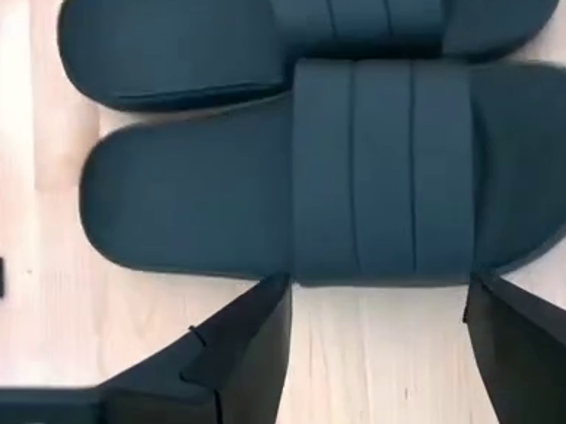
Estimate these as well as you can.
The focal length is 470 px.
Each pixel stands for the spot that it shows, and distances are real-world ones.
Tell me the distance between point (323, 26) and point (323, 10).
about 0.6 centimeters
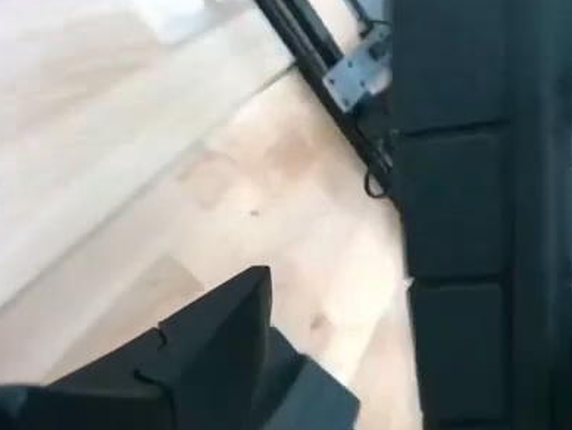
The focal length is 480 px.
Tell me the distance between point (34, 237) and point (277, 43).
about 21.5 centimeters
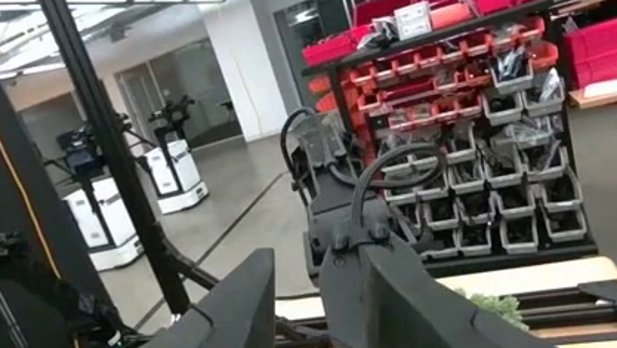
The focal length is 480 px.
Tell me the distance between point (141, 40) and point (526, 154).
about 480.4 centimeters
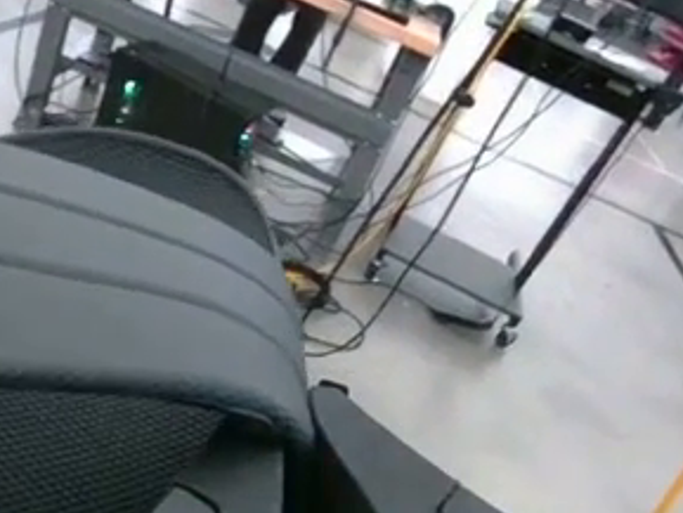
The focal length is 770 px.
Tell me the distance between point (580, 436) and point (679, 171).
about 458.2 centimeters
